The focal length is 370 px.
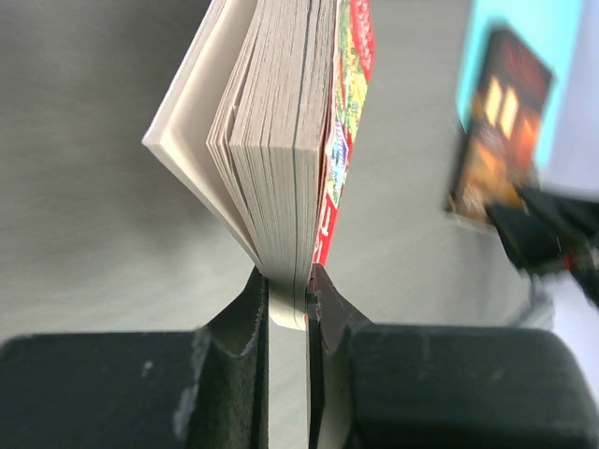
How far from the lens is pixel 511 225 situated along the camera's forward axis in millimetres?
384

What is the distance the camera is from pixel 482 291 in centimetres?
45.1

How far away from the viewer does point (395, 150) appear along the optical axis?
307mm

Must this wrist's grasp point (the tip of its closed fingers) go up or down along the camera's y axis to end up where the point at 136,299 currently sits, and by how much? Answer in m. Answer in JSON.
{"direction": "down", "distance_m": 0.021}

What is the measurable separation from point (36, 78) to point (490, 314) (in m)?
0.52

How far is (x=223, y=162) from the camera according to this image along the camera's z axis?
0.09 meters

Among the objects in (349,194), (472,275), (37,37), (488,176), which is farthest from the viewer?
(472,275)

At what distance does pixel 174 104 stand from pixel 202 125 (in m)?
0.01

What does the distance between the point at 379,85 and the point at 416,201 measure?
0.11 m

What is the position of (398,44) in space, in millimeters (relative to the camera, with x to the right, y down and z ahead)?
(77, -144, 288)

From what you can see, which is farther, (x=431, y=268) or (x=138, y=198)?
(x=431, y=268)

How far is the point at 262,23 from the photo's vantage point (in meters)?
0.10

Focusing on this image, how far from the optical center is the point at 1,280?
0.16 m

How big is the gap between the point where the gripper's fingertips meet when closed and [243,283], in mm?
96

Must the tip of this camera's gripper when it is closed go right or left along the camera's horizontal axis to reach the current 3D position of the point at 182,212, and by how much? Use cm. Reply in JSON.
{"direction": "left", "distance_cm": 6.2}

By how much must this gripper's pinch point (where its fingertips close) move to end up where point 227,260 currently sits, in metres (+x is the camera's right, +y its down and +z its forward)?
(-0.042, 0.003, 0.078)

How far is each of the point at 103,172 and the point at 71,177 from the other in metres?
0.01

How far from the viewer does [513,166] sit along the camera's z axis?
1.328ft

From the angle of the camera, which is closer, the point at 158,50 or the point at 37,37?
the point at 37,37

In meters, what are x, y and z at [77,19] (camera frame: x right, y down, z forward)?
(-0.099, -0.092, 0.161)

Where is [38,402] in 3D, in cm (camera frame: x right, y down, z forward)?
(-2.1, 1.4, 3.0)

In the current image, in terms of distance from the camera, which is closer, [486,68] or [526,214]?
[486,68]

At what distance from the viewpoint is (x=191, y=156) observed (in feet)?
0.30

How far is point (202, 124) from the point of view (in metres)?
0.10

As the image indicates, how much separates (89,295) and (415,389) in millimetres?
192

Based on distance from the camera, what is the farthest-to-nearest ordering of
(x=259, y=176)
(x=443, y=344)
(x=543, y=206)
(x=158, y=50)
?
(x=543, y=206) → (x=158, y=50) → (x=259, y=176) → (x=443, y=344)

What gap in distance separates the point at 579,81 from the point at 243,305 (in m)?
0.64
